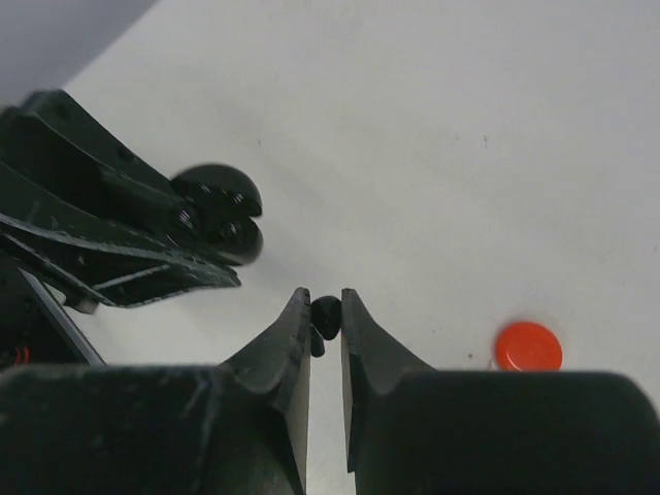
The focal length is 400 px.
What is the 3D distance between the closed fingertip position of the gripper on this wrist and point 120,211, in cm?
14.5

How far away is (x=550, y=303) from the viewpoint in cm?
33.4

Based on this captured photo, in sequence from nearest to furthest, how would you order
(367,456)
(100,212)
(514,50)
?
(367,456) → (100,212) → (514,50)

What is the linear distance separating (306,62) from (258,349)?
447 mm

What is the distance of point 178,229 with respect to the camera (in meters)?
0.195

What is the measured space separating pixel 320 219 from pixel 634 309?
10.99 inches

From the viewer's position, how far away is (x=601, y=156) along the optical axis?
1.201 ft

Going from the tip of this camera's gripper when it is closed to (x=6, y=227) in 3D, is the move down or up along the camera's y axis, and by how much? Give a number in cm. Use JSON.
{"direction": "up", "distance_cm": 2.8}

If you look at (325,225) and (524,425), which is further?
(325,225)

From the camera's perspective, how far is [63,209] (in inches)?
7.18

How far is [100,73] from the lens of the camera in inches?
20.65

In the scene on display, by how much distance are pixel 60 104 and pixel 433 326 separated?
30.0 cm

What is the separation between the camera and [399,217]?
15.11 inches

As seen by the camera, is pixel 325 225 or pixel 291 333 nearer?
pixel 291 333

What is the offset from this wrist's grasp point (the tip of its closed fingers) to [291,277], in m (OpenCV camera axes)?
(-0.037, 0.009, 0.235)

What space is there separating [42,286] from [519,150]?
0.513m

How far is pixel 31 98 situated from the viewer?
0.192 metres

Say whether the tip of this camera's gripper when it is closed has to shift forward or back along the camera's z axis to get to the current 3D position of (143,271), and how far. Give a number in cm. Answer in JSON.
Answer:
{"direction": "forward", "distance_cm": 6.0}

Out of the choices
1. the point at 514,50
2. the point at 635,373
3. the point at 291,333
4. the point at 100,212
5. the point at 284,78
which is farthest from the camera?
the point at 284,78

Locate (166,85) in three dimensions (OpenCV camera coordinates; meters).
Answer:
(-0.205, -0.206, 0.495)

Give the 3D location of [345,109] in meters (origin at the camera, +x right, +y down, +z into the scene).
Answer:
(0.016, -0.152, 0.434)

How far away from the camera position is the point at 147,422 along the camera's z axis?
31 millimetres

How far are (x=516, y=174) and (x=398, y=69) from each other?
174mm

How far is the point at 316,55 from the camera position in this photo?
467mm

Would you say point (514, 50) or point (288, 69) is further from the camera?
point (288, 69)

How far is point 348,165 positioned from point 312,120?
72 mm

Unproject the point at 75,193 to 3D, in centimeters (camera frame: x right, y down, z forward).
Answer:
(-13.2, -2.9, 20.5)
